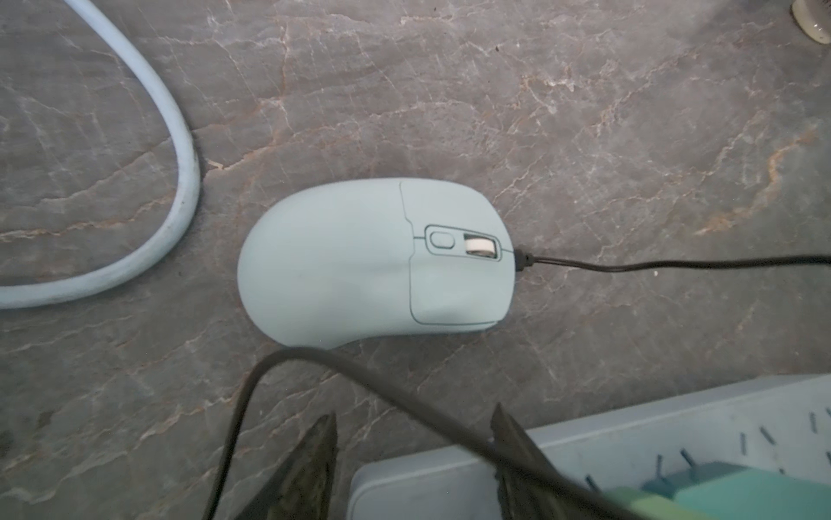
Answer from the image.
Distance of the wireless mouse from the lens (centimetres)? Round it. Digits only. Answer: 9
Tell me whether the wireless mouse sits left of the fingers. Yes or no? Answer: Yes
